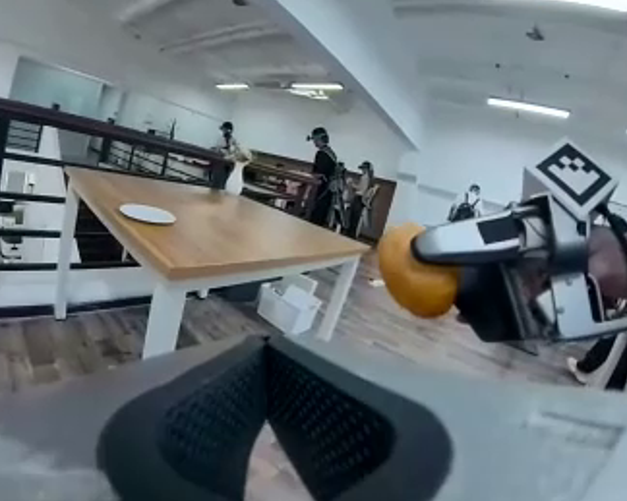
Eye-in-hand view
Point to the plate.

x=148, y=213

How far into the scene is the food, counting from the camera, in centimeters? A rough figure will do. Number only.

23

